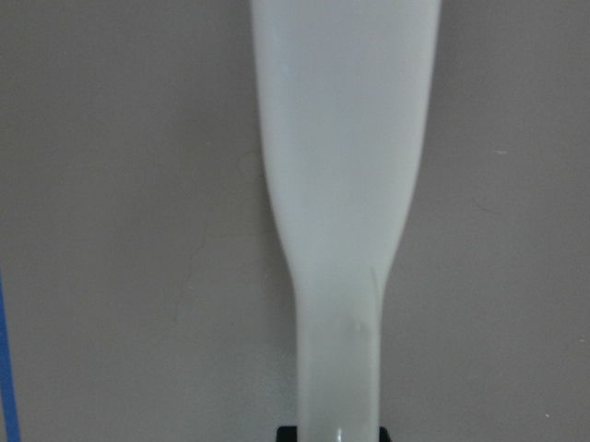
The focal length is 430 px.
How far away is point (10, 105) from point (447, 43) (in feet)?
0.801

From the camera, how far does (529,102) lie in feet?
0.745

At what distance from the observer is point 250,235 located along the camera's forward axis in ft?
0.837

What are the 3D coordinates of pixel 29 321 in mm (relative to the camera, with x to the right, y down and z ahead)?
(-175, 67, 279)

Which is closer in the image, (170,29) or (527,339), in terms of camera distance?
(170,29)

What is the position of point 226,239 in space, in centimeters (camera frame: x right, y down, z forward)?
(-4.2, 1.2, 25.7)

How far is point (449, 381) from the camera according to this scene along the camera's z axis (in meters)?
0.273

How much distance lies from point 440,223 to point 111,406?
250mm

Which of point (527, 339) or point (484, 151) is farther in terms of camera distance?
point (527, 339)

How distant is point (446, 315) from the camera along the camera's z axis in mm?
261

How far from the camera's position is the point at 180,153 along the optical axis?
0.245m

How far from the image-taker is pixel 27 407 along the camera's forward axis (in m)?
0.297

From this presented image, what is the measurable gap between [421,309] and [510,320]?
54 millimetres

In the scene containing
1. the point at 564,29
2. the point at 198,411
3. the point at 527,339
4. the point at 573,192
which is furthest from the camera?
the point at 198,411

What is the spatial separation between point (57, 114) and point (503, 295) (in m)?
0.281

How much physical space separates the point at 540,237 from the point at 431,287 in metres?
0.068

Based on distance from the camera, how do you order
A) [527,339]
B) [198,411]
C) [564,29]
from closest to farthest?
[564,29] → [527,339] → [198,411]

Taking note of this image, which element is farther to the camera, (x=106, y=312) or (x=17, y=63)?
(x=106, y=312)

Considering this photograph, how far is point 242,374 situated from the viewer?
0.280 meters

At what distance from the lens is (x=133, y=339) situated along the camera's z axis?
0.278 m

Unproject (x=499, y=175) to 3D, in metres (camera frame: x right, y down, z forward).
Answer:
(0.113, -0.025, 0.238)

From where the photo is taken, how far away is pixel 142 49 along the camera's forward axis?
0.757 feet

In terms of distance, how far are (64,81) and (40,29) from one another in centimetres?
2.9
